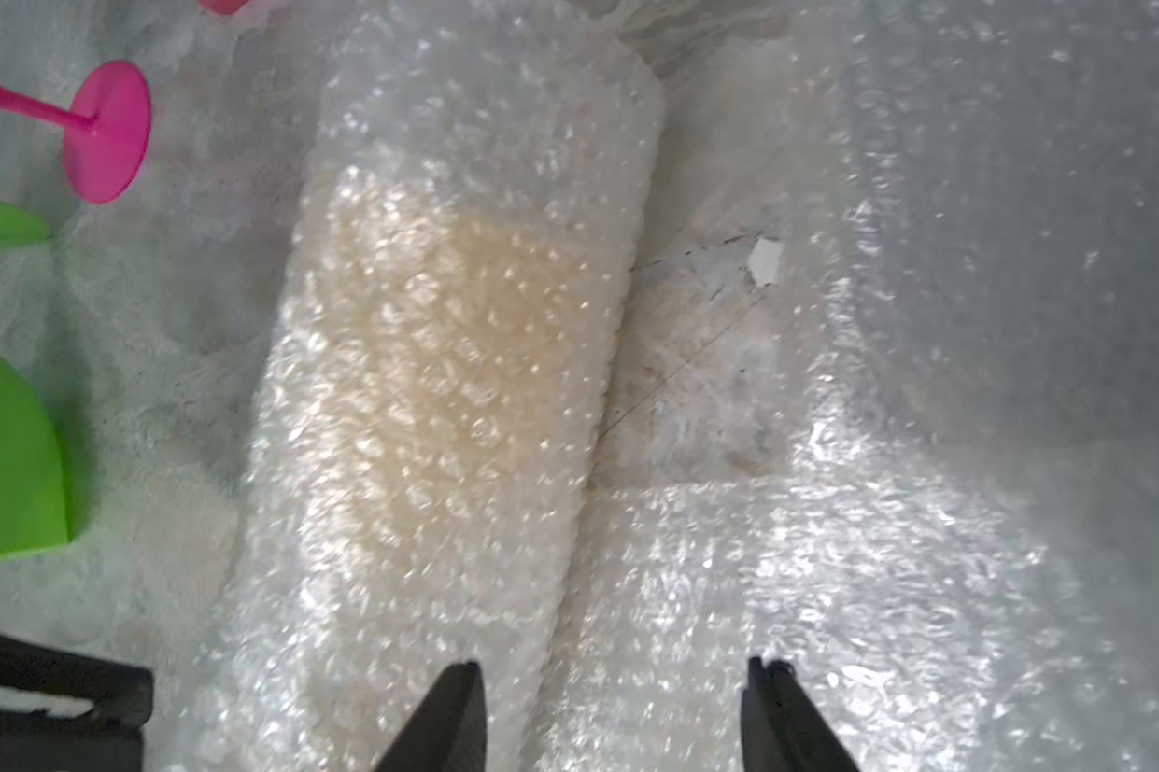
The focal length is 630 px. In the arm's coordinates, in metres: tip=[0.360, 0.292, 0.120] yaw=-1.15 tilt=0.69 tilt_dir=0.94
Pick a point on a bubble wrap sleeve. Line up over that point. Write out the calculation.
Bubble wrap sleeve: at (481, 163)
Spot straight below the gripper: (732, 563)
Error right in the picture ≈ -0.046 m
Error up in the picture ≈ 0.097 m
Picture right, in the arm's axes = (cos(yaw), sin(yaw)) = (cos(-1.15), sin(-1.15)) = (0.408, -0.913)
Picture up, in the arm's axes = (-sin(yaw), cos(yaw)) = (0.913, 0.408)
Move = error right · picture right + error up · picture up = -0.046 · (0.408, -0.913) + 0.097 · (0.913, 0.408) = (0.070, 0.082) m
Target = tip + move = (0.360, 0.292) + (0.070, 0.082) = (0.430, 0.374) m
Length of the move = √(0.070² + 0.082²) = 0.108 m
Lined up already (within 0.02 m)? 0.108 ≥ 0.02, so no
